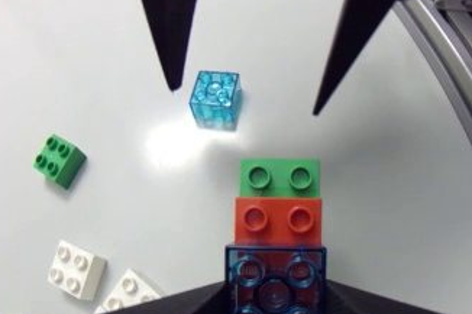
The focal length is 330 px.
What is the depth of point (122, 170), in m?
0.226
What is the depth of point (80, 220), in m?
0.214
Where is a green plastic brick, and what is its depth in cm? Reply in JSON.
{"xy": [275, 177], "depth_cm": 12.6}
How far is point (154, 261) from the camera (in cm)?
20.6
